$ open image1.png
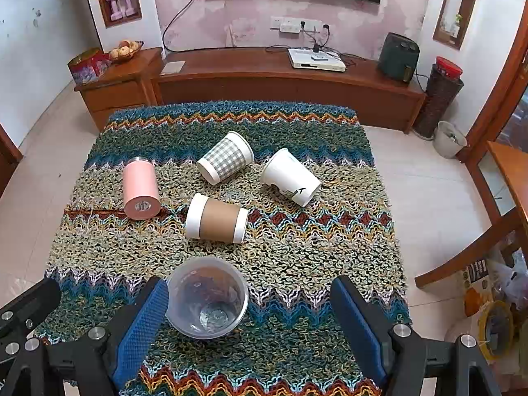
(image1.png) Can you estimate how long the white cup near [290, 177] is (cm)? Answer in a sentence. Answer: The span of the white cup near [290, 177] along its longest direction is 9.1 cm.
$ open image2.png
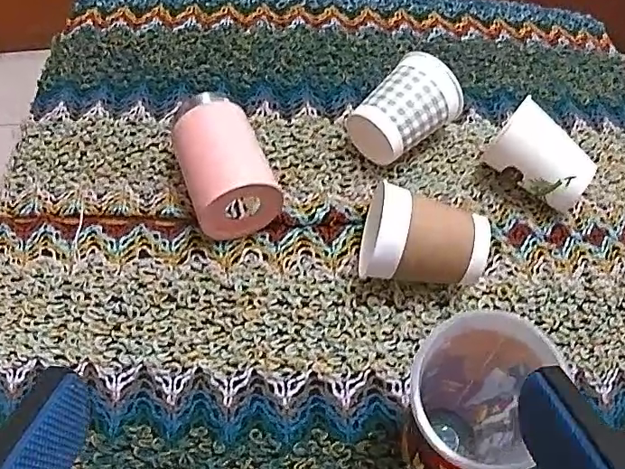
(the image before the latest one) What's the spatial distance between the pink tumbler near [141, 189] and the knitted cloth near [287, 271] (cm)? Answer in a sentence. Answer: The pink tumbler near [141, 189] and the knitted cloth near [287, 271] are 26.5 cm apart.
